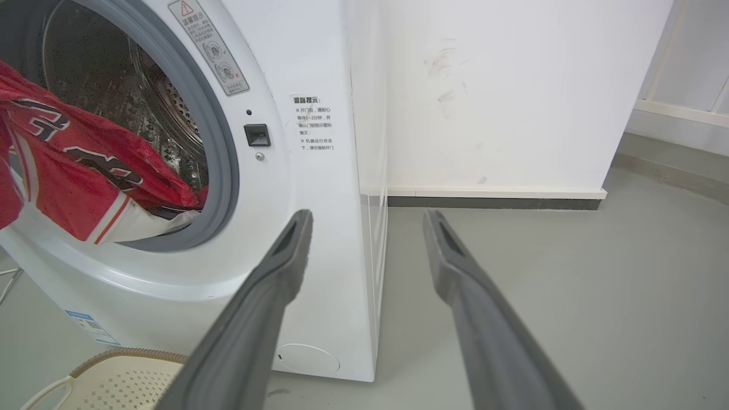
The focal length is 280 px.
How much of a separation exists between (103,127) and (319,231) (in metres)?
0.276

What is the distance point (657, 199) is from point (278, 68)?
4.235 ft

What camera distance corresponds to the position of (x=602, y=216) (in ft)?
2.840

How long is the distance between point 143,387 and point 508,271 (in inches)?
32.29

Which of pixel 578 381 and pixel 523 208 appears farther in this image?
pixel 523 208

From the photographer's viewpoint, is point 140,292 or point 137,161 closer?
point 137,161

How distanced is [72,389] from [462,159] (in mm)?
989

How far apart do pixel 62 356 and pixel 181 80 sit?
759 mm

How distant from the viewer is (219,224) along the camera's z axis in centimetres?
34.8

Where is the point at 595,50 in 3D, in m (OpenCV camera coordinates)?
(0.569, -0.370, 0.656)

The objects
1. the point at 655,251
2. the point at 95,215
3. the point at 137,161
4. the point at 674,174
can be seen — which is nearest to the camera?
the point at 95,215

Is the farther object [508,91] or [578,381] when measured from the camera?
[508,91]

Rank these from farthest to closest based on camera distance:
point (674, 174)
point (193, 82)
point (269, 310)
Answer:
point (674, 174) > point (193, 82) > point (269, 310)

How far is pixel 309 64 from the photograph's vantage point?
0.699ft

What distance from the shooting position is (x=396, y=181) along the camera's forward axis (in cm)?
95.8

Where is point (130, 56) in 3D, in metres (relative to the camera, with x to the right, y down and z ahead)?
(-0.517, -0.325, 0.602)

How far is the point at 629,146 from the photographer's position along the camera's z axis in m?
1.120

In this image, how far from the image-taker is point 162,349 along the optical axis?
54.1 centimetres

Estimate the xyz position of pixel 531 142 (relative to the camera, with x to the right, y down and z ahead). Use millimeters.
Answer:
(490, -175, 805)

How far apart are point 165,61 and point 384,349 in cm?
58.7

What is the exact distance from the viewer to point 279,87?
0.225 metres

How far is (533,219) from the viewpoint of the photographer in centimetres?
88.4

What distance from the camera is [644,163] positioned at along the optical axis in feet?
3.415
